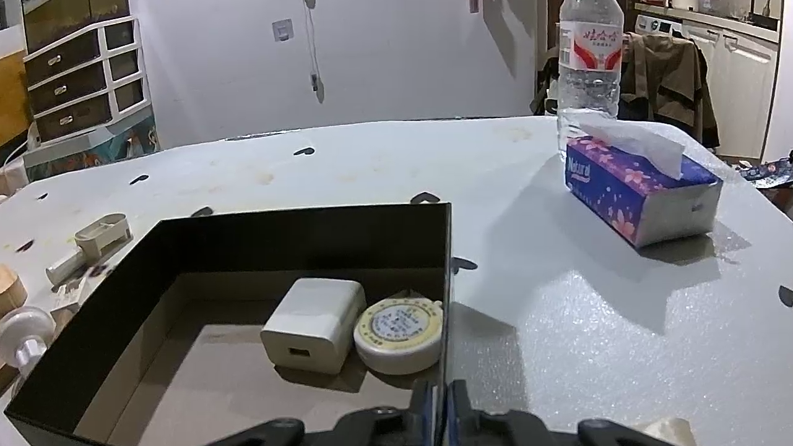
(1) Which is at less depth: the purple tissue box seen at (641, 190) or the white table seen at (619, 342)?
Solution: the white table
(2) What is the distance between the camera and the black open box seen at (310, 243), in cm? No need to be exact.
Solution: 27 centimeters
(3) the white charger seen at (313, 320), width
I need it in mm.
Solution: 48 millimeters
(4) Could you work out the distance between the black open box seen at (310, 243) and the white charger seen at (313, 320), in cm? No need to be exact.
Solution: 6 centimeters
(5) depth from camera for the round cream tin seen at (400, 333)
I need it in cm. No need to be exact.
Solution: 24 centimeters
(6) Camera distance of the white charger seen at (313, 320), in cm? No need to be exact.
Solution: 24 centimeters
